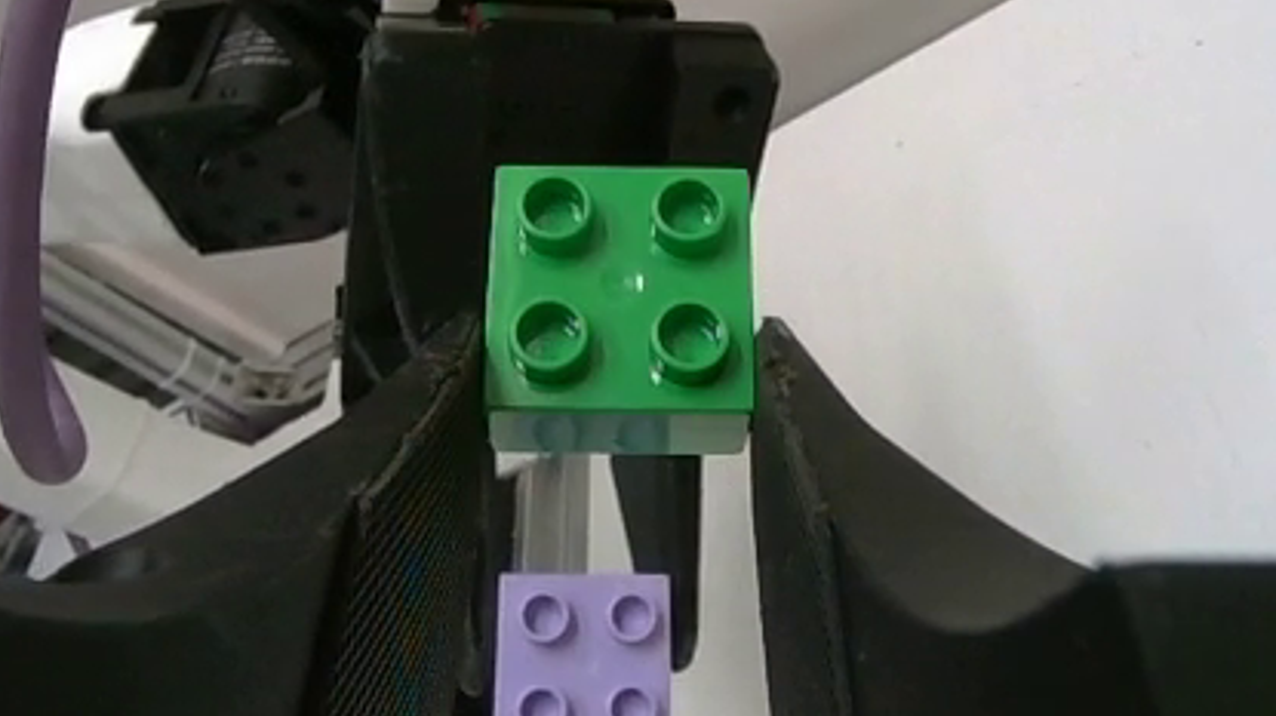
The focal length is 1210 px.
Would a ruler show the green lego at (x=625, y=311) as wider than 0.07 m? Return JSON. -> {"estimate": false}
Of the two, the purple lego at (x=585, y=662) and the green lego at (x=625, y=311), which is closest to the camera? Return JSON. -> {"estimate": "green lego"}
